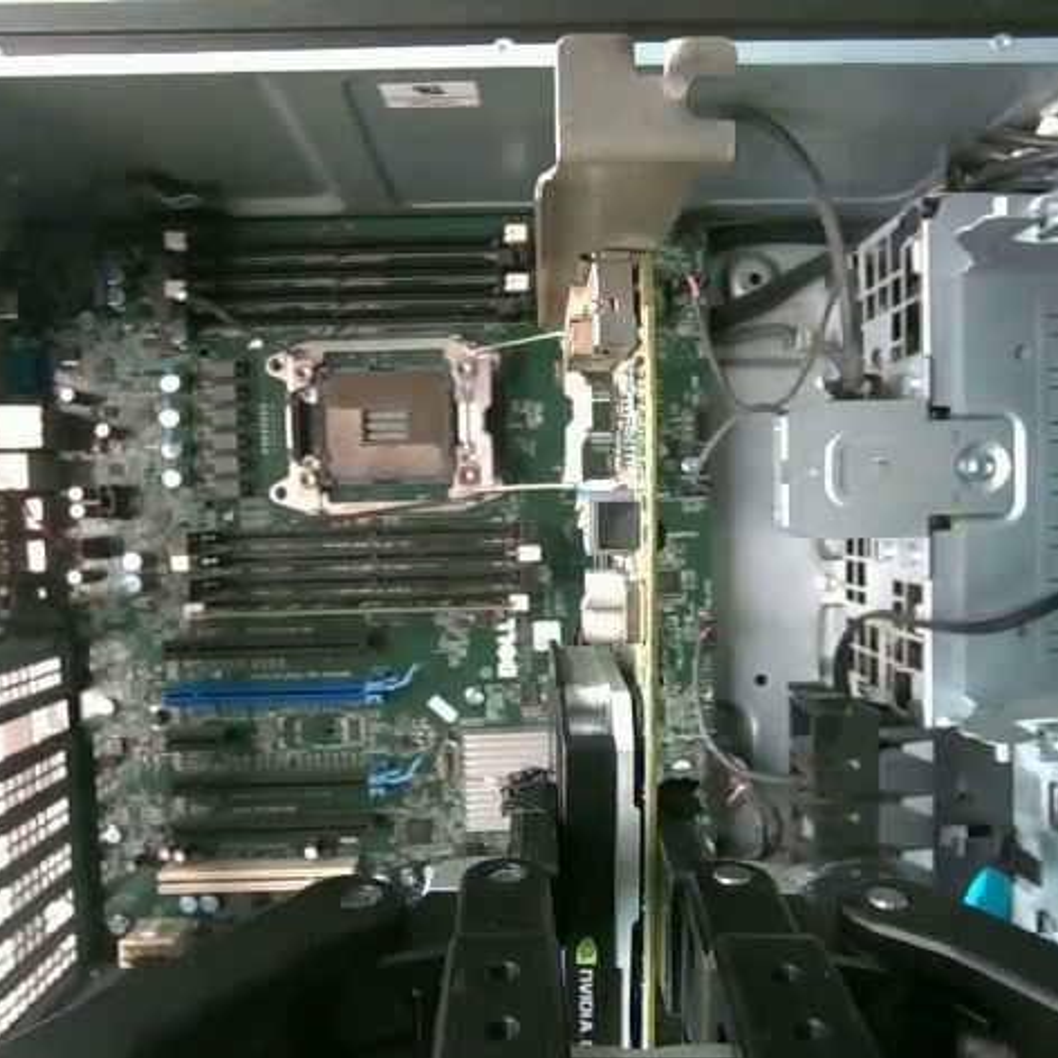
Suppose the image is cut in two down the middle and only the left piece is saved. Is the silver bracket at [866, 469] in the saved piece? no
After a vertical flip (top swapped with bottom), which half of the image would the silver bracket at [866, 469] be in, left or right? right
